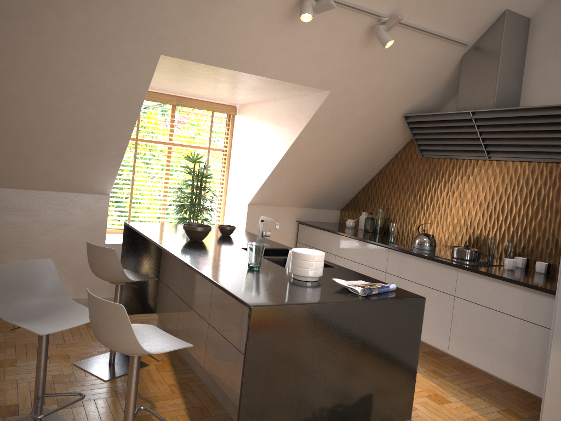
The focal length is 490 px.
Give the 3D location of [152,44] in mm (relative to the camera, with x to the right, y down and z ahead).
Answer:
(-870, -986, 3286)

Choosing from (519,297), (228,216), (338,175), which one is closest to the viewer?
(519,297)

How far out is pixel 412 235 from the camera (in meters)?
4.87

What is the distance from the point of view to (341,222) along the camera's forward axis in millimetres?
5893

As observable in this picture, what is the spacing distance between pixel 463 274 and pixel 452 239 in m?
0.90

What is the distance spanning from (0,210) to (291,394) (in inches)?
128

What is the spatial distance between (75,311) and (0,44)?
5.73 ft

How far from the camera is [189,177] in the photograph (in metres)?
5.66

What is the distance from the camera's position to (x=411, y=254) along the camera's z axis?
4082 millimetres

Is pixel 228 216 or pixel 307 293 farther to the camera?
pixel 228 216

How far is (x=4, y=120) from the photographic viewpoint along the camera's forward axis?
11.6ft

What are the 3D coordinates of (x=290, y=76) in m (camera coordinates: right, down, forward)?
(0.08, -0.90, 3.84)

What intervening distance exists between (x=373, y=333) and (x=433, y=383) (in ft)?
5.66

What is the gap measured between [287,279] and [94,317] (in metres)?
0.95

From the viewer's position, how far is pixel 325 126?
14.7ft

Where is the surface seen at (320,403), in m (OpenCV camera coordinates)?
(0.18, 0.97, 2.20)

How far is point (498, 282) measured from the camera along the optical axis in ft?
10.9

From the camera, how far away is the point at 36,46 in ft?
10.2

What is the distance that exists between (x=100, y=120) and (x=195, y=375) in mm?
2035

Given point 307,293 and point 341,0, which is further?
point 341,0

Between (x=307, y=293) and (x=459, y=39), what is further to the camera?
(x=459, y=39)

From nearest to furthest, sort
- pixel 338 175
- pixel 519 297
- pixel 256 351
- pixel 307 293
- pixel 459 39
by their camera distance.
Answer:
pixel 256 351 → pixel 307 293 → pixel 519 297 → pixel 459 39 → pixel 338 175

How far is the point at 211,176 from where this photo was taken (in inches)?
209
